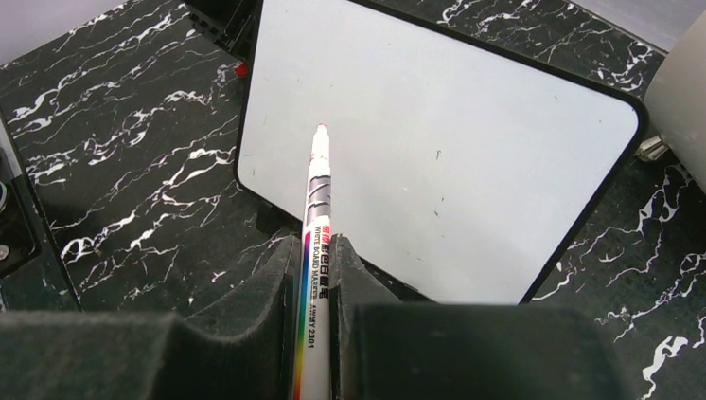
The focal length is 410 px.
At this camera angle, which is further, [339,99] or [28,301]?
[28,301]

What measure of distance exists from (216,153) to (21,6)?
436 mm

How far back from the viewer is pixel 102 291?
1.362 ft

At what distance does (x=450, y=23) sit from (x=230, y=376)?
589 mm

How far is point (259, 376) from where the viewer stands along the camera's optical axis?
0.200ft

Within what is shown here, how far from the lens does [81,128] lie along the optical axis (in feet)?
1.714

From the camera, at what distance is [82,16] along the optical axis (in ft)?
2.168

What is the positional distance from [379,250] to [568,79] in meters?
0.196

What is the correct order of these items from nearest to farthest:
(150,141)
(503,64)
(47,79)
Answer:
(503,64) → (150,141) → (47,79)

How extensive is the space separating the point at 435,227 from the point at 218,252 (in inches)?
9.07

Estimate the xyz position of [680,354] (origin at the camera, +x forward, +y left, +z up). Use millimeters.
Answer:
(351, -273, -129)

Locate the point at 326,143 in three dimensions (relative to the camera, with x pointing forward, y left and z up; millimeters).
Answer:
(179, 12, 25)

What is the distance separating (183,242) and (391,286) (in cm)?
22.6

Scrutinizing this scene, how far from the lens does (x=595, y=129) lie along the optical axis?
255mm

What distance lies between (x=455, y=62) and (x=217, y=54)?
40.2 centimetres

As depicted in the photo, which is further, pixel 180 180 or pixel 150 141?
pixel 150 141

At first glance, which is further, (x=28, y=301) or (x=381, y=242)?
(x=28, y=301)

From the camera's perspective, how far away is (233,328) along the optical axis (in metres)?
0.067

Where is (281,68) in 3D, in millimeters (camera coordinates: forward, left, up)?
(348, 61, 112)

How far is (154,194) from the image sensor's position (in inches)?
18.32

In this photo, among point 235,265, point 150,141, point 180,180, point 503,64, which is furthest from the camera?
point 150,141

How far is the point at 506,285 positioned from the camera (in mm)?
320

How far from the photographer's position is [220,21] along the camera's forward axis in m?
0.449
